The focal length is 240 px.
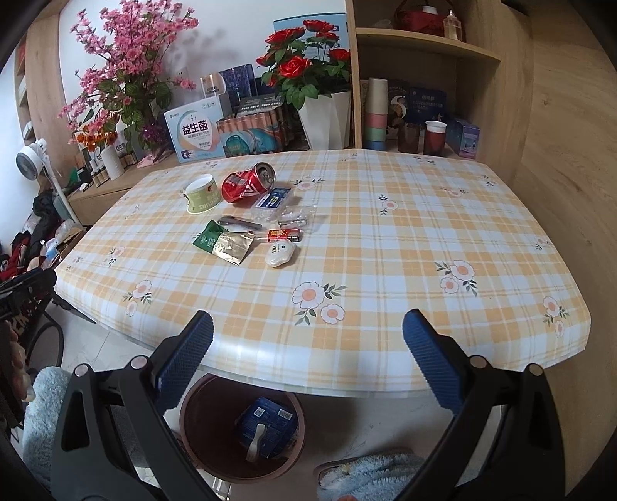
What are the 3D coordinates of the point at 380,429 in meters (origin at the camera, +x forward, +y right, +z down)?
(0.495, 0.200, 0.510)

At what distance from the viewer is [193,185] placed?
452 millimetres

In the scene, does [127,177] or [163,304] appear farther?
[127,177]

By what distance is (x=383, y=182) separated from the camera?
0.470m

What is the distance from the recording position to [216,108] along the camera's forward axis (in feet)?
2.193

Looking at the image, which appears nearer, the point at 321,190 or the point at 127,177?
the point at 321,190

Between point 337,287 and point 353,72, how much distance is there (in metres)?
0.527

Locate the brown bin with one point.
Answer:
[199, 455]

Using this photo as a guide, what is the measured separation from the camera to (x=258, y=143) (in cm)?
66.8

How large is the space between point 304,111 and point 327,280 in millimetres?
520

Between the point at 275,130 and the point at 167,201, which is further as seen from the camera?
the point at 275,130

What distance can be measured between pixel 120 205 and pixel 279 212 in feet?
1.952

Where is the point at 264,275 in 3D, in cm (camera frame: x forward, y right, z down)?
(31.2, -5.9, 3.8)

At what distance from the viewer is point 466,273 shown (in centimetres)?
27.4

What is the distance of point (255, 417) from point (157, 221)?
0.546 meters

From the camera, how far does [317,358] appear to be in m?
0.223

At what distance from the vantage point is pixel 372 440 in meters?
0.474

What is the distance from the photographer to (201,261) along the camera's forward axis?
1.132ft

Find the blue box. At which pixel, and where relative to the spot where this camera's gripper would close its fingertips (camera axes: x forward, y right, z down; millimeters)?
(269,419), offset (358, -104, 409)
